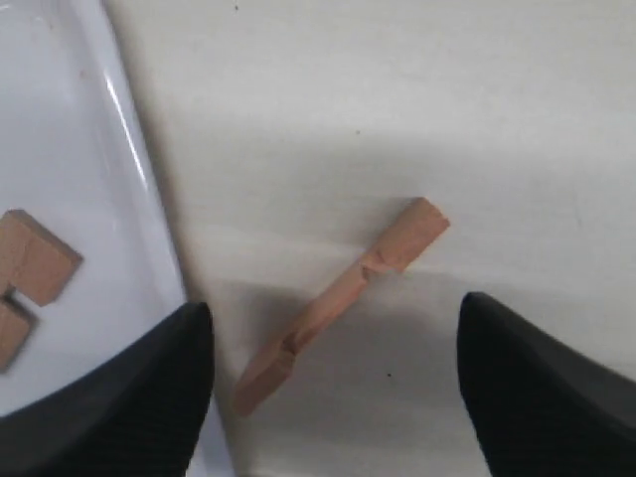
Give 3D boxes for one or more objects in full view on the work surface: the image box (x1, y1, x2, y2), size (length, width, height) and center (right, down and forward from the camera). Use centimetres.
- brown wooden stick: [234, 198, 449, 415]; [7.3, 0.9, 2.5]; [0.5, 1.7, 13.7] cm

